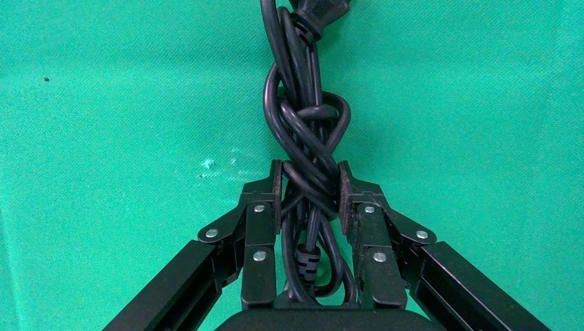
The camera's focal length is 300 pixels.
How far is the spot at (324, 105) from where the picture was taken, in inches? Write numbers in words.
Six inches.
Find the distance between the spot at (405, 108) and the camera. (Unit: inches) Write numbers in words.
Seven inches.
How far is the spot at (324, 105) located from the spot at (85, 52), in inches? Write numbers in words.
Five inches.
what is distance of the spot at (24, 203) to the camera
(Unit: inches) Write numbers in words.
Seven inches.
